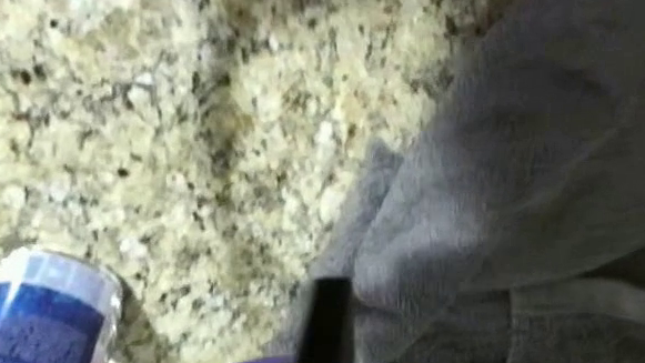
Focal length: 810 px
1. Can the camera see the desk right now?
Yes
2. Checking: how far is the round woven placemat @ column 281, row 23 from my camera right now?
No round woven placemat in view, so I can't say.
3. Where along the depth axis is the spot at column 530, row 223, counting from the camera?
38.0 centimeters
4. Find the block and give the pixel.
I can't tell, because I don't see any block.
